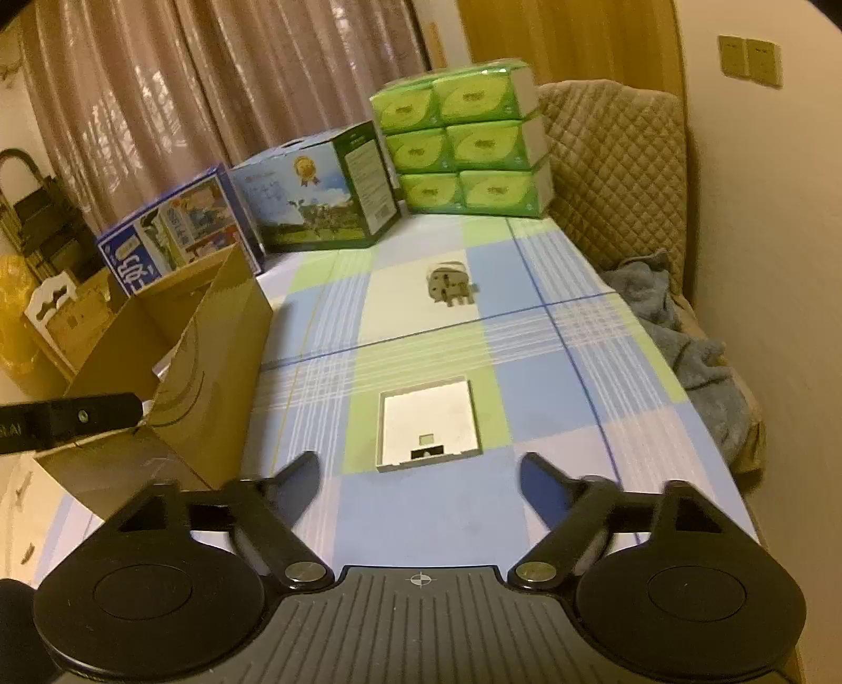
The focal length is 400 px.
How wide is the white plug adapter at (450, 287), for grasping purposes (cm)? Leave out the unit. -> 5.2
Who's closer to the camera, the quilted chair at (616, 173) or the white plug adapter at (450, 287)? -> white plug adapter
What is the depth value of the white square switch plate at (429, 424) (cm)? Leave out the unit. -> 35.1
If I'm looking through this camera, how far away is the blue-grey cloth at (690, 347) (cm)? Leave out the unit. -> 62.1
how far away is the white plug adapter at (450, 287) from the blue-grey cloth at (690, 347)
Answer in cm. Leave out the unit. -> 50.3
